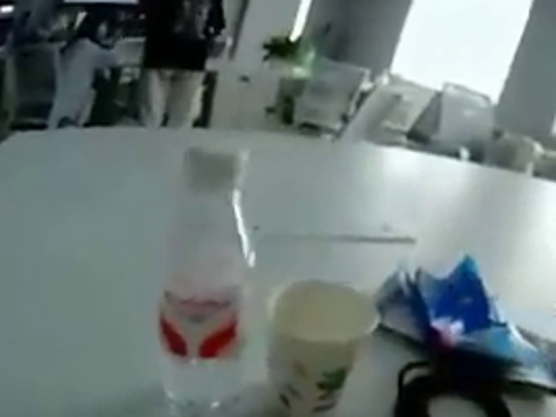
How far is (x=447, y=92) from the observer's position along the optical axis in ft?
7.36

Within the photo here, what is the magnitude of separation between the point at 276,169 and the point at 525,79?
2657 millimetres

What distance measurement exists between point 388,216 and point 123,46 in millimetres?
2847

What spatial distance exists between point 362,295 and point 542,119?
9.463 ft

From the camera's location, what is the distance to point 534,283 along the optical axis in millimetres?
552

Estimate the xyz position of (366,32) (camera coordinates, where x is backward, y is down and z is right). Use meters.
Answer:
(-4.874, -2.122, 0.894)

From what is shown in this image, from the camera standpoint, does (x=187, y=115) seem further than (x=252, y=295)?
Yes

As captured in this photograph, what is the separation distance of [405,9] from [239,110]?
7.494ft

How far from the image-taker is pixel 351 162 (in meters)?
0.97

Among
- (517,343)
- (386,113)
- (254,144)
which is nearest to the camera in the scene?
(517,343)

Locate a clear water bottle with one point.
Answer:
(204, 291)

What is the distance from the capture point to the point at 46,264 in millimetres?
435

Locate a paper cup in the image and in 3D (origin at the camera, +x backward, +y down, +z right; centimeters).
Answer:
(316,351), at (-24.7, 8.3, 2.1)

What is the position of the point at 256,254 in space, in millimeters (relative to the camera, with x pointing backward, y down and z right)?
(-509, 52, -25)

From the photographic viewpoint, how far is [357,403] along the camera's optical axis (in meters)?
0.30

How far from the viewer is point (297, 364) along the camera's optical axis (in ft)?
0.83

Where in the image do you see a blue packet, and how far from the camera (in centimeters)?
(463, 318), 38.3 centimeters

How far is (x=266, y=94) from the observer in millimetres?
3278

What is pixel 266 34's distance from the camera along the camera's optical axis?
18.103 ft

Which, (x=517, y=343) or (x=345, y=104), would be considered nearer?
(x=517, y=343)
